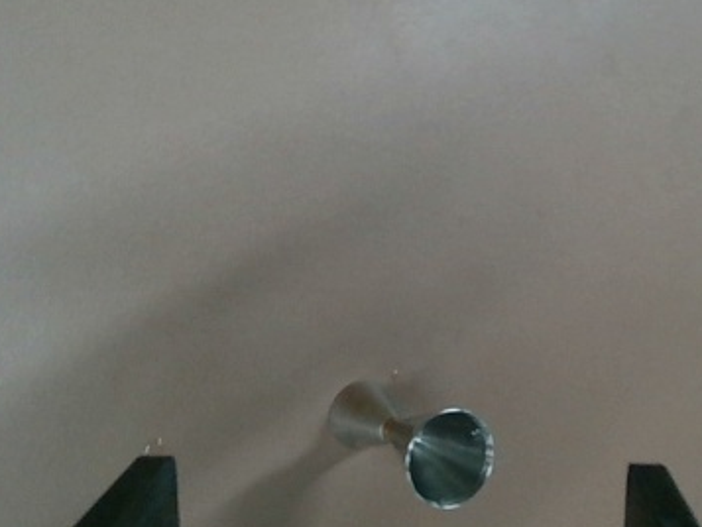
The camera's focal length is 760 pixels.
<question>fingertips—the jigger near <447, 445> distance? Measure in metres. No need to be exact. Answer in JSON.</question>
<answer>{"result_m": 0.23}</answer>
